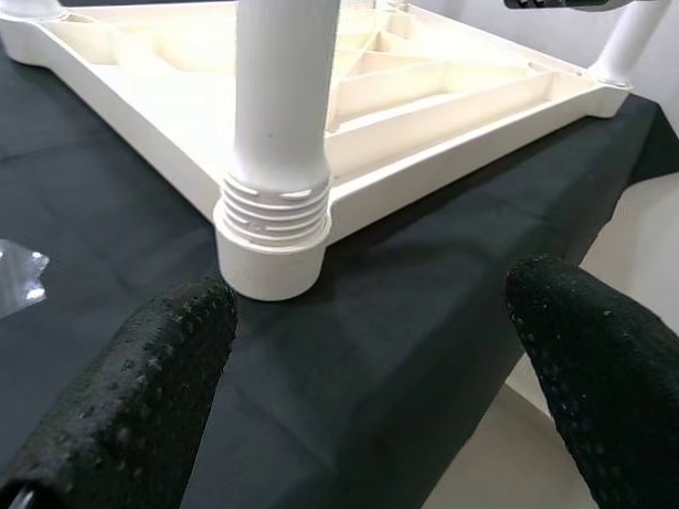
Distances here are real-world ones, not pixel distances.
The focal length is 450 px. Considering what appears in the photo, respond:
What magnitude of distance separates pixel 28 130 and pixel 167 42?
15.1 centimetres

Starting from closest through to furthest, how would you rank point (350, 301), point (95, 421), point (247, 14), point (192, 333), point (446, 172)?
point (95, 421) → point (192, 333) → point (247, 14) → point (350, 301) → point (446, 172)

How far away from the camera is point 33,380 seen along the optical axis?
159mm

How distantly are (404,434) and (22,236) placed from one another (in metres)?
0.20

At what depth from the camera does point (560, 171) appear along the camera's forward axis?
0.37 metres

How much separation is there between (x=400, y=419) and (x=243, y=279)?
90mm

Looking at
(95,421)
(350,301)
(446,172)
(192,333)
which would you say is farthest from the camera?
(446,172)

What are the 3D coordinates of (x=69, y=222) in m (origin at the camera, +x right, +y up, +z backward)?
(-0.136, 0.016, -0.224)

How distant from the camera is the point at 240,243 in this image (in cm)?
19.2

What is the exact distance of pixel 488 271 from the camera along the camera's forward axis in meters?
0.25

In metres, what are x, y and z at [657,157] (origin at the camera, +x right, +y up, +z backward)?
(0.428, 0.131, -0.592)

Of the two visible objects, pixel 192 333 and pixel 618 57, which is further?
pixel 618 57

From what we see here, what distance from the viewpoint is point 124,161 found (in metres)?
0.27

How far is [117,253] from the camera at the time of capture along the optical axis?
0.21 metres

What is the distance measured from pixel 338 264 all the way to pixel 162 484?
170mm

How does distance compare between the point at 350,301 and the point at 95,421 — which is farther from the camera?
the point at 350,301

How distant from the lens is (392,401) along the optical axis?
0.598 ft

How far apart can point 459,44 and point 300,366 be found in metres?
0.52

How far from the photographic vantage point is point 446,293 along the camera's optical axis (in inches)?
8.89

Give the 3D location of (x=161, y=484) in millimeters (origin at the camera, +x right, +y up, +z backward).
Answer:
(-26, -34, -66)

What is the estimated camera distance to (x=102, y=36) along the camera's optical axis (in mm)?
356

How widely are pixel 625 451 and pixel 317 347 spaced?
0.13m
